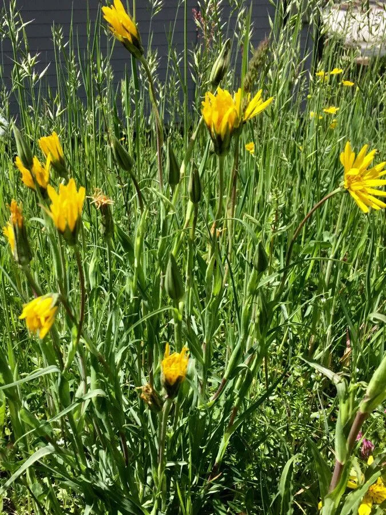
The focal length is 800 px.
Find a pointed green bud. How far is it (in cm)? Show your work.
Pixel: (173, 280)
Endpoints: (170, 253), (176, 301)
Size in pixels = sqrt((176 - 170)^2 + (301 - 253)^2) = 48 px
True size ≈ 3.1 cm
Distance from the camera = focal length * true size / size in pixels = 800 * 3.1 / 48 = 51.7 cm
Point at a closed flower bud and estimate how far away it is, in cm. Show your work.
Pixel: (174, 370)
Endpoints: (169, 397), (184, 347)
Size in pixels = sqrt((184 - 169)^2 + (397 - 347)^2) = 52 px
True size ≈ 3.1 cm
Distance from the camera = focal length * true size / size in pixels = 800 * 3.1 / 52 = 47.7 cm
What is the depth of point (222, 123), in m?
0.530
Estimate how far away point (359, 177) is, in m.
0.602
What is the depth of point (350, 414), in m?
0.463
